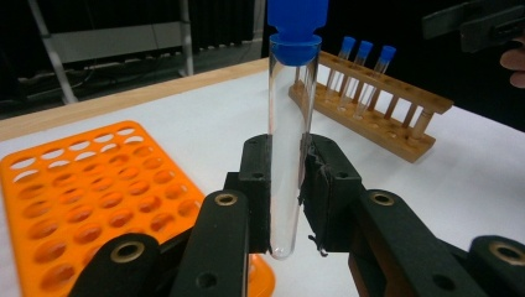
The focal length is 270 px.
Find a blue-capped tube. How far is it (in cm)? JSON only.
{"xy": [389, 50], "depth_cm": 35.0}
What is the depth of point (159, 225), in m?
0.200
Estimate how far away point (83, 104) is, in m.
0.449
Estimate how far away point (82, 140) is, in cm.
27.2
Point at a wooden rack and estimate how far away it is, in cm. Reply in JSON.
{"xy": [401, 139], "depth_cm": 38.6}
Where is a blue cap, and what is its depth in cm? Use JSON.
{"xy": [296, 15], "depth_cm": 5.8}
